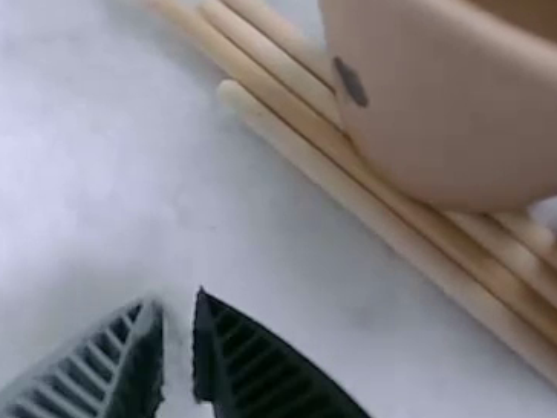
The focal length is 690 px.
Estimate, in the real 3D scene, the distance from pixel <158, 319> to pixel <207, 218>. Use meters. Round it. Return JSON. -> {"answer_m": 0.03}
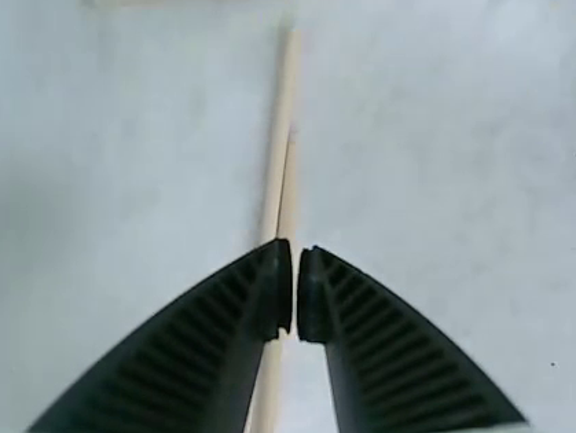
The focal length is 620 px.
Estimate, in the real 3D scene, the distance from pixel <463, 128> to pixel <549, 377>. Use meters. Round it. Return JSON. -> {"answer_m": 0.10}
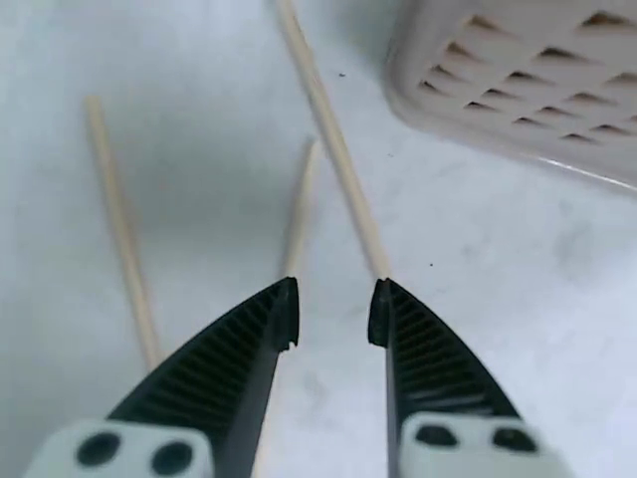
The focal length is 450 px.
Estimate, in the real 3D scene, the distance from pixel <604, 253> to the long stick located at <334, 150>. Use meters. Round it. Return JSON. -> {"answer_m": 0.11}
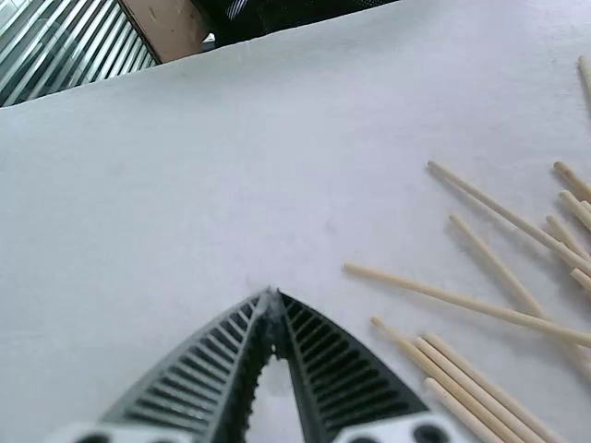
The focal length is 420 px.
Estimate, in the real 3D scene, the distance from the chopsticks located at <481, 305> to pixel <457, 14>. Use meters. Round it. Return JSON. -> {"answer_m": 0.28}
